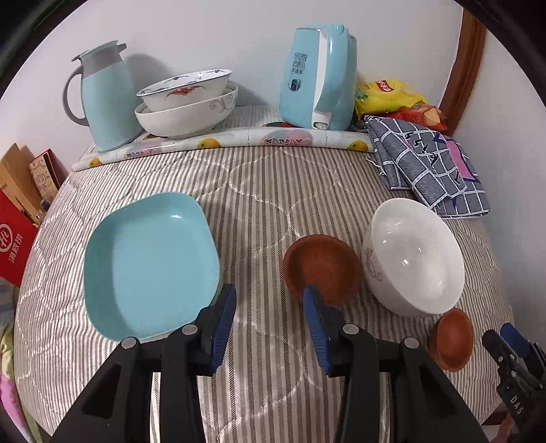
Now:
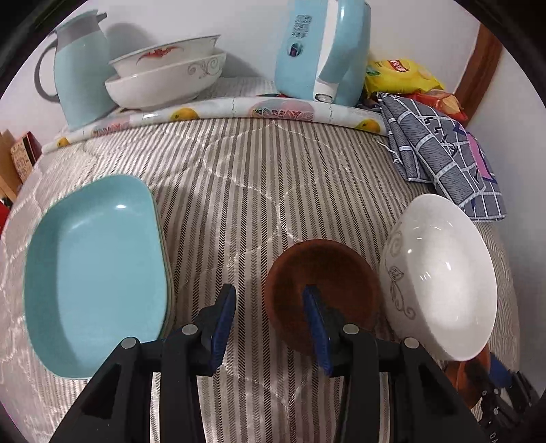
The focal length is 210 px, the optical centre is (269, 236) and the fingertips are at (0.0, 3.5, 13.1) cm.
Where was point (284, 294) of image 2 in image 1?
[295, 274]
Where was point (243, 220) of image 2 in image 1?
[264, 225]
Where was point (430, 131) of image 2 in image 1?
[408, 146]
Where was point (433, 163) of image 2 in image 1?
[410, 173]
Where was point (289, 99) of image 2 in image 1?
[293, 129]
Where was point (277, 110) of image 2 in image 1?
[283, 139]
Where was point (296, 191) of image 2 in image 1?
[300, 203]
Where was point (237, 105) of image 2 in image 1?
[251, 136]
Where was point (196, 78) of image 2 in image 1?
[216, 113]
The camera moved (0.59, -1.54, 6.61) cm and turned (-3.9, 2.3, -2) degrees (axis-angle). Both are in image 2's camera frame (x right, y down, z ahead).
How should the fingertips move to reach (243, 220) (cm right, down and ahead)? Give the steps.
Same point in image 1: (264, 225)
Lens distortion: small
Without the rotation = (264, 225) rotated by (3.9, -2.3, 2) degrees = (256, 210)
Parallax in x = 256 - 243 = 13 px
Pixels from centre = 256 - 269 = -13 px
Depth = (focal length · move right - pixels from centre · move ahead) / parallax = (210 · 0.59 - (-13) · 6.61) / 13 = (123.9 - (-85.93)) / 13 = 209.83 / 13 = 16.1 cm
Right of the camera = (x - centre x) · depth / focal length = (243 - 269) · 16.1 / 210 = -2.0 cm
Down from the camera = (y - centre y) · depth / focal length = (220 - 236) · 16.1 / 210 = -1.2 cm
From the fingertips = (right, down, depth) - fingertips = (-2.0, -1.2, 16.1) - (0.0, 3.5, 13.1) = (-2.0, -4.7, 3.0) cm
Would closing now pinch that exact spot? no
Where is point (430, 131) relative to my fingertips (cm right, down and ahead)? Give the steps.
Same point in image 1: (408, 146)
Lens distortion: too large to triangulate
Depth by eye ≈ 17.3 cm
Right of the camera ≈ 19.4 cm
Down from the camera ≈ -12.7 cm
From the fingertips = (right, down, depth) - fingertips = (19.4, -12.7, 17.3) - (0.0, 3.5, 13.1) = (19.4, -16.2, 4.2) cm
Would closing now pinch that exact spot? no
